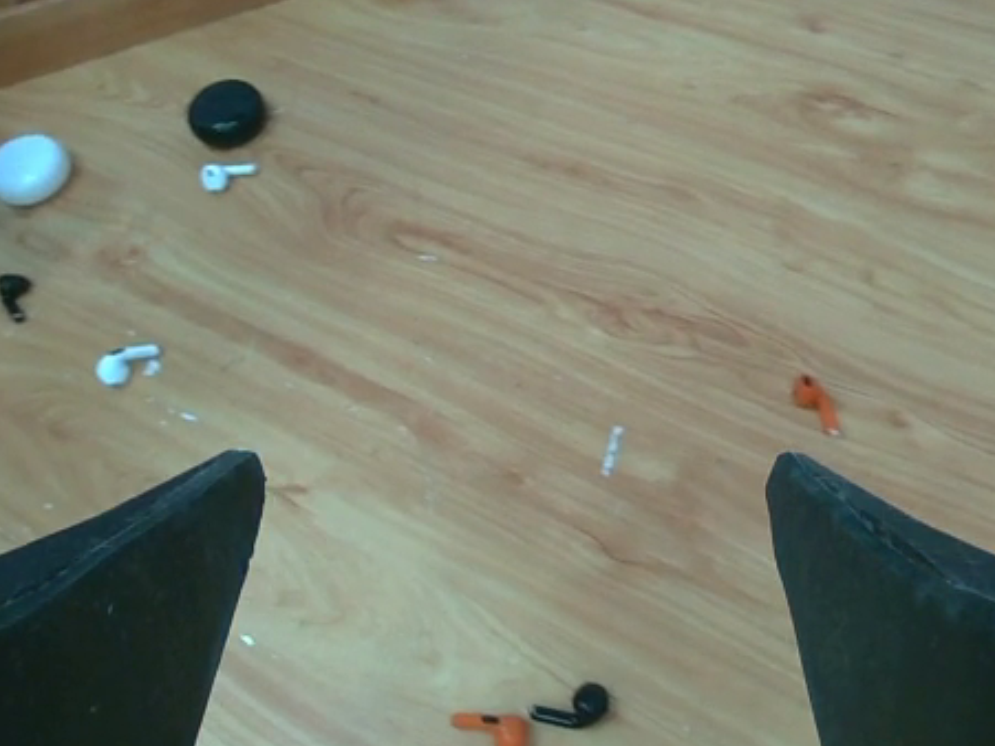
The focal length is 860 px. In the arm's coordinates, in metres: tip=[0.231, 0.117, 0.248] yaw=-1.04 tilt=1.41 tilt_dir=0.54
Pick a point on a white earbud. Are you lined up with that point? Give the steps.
White earbud: at (111, 369)
Going straight down, the gripper lands at: (586, 703)
Offset right in the picture ~ -0.248 m
Offset up in the picture ~ 0.171 m
Picture right, in the arm's axes = (cos(yaw), sin(yaw)) = (cos(-1.04), sin(-1.04)) = (0.506, -0.862)
Picture up, in the arm's axes = (-sin(yaw), cos(yaw)) = (0.862, 0.506)
Move = offset right * picture right + offset up * picture up = -0.248 * (0.506, -0.862) + 0.171 * (0.862, 0.506) = (0.022, 0.300) m
Goal = tip + move = (0.231, 0.117) + (0.022, 0.300) = (0.253, 0.417) m
Length of the move = sqrt(0.022**2 + 0.300**2) = 0.301 m
Lined up (within 0.02 m)? 0.301 >= 0.02, so no
